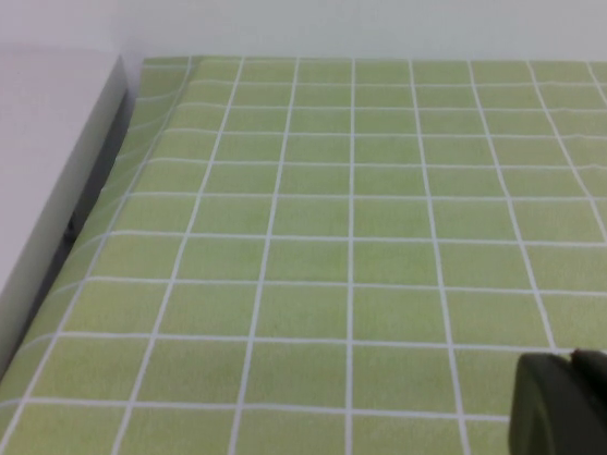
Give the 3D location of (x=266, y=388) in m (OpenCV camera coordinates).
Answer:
(-0.018, 0.078, 0.321)

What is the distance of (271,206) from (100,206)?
4.82 inches

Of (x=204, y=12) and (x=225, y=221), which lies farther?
(x=204, y=12)

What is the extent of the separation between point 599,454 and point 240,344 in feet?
0.91

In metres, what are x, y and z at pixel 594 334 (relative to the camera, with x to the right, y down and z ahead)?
(0.151, 0.056, 0.345)

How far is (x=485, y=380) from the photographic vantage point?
0.32 m

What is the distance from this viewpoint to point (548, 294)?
37.0 cm

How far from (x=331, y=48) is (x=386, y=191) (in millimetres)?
228

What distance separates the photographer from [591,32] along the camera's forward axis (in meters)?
0.60

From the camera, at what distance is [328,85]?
1.942ft

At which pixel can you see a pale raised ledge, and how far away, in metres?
[26, 183], 0.483 metres

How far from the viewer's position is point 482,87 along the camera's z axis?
0.58m

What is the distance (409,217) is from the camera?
43.2 centimetres

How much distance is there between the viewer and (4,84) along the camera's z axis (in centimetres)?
61.3

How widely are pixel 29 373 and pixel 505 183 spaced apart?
1.055 feet

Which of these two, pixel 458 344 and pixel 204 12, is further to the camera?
pixel 204 12

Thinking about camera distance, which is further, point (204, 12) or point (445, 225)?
point (204, 12)

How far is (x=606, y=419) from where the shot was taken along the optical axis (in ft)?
0.29
